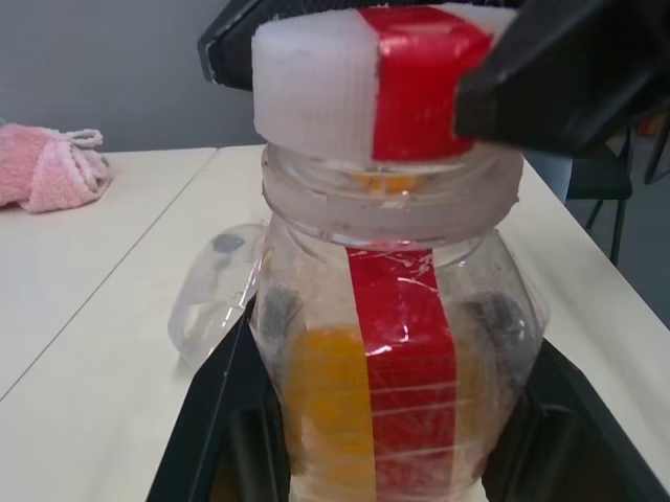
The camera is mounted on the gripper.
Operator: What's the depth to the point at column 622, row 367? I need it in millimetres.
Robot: About 226 mm from the camera.
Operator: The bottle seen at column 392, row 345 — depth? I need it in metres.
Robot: It's about 0.055 m away.
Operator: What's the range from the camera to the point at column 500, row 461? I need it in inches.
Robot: Estimated at 2.5 in.
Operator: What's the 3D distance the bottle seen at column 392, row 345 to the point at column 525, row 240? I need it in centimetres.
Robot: It comes to 31.9 cm.
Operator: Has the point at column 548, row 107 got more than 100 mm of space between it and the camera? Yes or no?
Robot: No.
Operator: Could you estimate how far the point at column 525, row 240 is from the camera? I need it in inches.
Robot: Close to 13.3 in.
